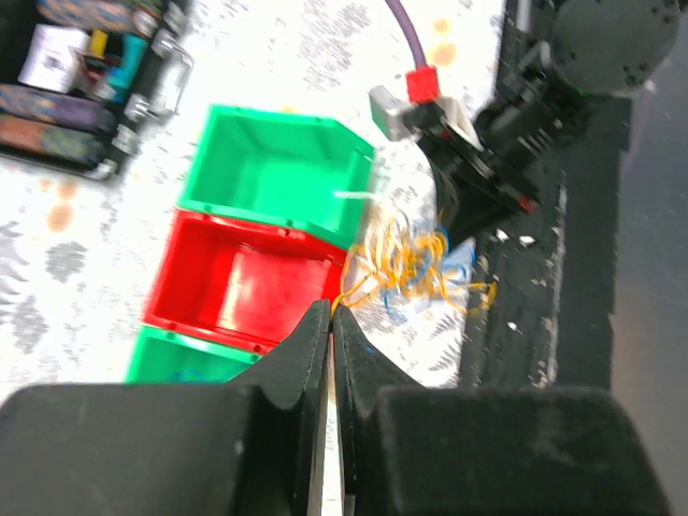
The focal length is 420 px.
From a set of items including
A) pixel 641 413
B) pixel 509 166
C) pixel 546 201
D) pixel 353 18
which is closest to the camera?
pixel 509 166

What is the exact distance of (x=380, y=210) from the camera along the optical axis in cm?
48.0

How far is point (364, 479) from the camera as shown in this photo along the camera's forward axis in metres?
0.049

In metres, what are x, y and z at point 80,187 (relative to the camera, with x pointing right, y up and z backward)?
(-0.338, 0.098, -0.552)

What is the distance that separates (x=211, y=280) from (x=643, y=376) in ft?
1.507

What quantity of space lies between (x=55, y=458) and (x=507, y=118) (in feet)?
1.070

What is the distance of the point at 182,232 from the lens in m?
0.429

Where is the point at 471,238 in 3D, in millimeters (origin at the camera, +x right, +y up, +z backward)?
(124, 22, -385)

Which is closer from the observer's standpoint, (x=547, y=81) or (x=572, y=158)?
(x=547, y=81)

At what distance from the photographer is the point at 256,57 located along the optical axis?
551 millimetres

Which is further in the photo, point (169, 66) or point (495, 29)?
point (169, 66)

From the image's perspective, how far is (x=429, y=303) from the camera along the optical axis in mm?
449

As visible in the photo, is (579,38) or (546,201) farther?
(546,201)

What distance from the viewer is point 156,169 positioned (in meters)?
0.539

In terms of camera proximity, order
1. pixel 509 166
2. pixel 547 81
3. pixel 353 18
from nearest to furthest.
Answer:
pixel 547 81, pixel 509 166, pixel 353 18

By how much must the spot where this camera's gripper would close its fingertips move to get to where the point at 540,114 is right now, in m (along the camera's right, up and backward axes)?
(0.144, 0.121, -0.143)

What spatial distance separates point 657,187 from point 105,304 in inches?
25.02

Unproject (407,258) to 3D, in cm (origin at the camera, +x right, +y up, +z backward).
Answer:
(7.9, 0.4, -46.1)

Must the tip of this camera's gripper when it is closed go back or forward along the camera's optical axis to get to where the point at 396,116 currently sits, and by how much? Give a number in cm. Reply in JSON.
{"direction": "forward", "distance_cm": 11.1}

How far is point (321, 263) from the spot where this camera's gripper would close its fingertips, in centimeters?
32.4

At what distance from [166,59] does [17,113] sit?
0.680 feet

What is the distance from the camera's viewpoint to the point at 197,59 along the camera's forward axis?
1.857 feet

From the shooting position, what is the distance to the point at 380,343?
449mm

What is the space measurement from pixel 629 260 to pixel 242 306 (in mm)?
413

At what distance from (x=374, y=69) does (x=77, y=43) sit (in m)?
0.408

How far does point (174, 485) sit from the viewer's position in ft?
0.095

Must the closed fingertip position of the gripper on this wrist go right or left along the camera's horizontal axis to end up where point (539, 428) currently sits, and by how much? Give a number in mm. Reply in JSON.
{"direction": "right", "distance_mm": 17}
